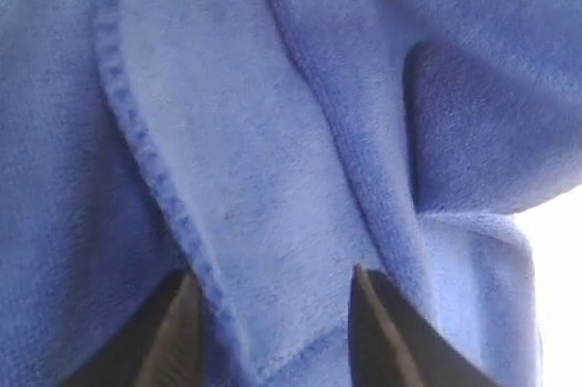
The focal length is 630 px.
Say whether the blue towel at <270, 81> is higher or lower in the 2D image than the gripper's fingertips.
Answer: Higher.
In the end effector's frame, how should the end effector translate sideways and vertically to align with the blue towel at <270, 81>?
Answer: 0.1 centimeters to the left, then 2.9 centimeters up.
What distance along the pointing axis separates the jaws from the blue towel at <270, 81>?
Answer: ~6.4 centimeters.
